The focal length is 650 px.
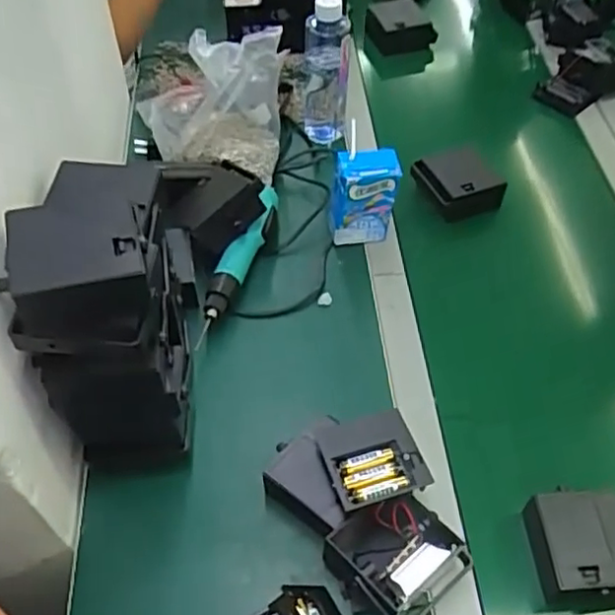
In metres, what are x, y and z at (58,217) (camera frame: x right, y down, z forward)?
(-0.174, -0.062, 0.471)

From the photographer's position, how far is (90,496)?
57.4 centimetres

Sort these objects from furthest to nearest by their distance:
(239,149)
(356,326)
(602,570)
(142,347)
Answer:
(239,149), (356,326), (602,570), (142,347)

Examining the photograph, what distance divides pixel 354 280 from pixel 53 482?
0.398 meters

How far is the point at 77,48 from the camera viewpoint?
0.849 meters

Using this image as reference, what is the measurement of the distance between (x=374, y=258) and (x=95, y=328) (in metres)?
0.422

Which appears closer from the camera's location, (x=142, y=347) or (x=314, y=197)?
(x=142, y=347)

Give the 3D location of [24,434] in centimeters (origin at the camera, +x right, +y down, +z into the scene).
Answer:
(-21.3, 9.6, 49.1)

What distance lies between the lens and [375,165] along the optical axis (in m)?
0.728

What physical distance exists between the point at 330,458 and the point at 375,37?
0.930 metres

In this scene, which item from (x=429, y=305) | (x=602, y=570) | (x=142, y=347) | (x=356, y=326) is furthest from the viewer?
(x=429, y=305)

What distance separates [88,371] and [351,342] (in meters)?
0.317

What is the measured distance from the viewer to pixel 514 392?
1.135m

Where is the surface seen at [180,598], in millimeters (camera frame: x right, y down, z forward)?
(-109, 249, 542)

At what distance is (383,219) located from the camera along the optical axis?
783 mm

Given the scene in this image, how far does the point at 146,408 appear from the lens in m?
0.530

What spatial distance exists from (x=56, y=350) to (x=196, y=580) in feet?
0.771

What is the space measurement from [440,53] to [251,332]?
946 mm

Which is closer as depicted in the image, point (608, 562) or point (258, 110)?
point (608, 562)

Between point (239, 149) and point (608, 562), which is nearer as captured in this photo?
point (608, 562)

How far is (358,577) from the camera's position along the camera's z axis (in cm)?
50.2

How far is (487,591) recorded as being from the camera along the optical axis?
1.170 m

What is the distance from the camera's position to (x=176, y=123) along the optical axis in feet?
3.071
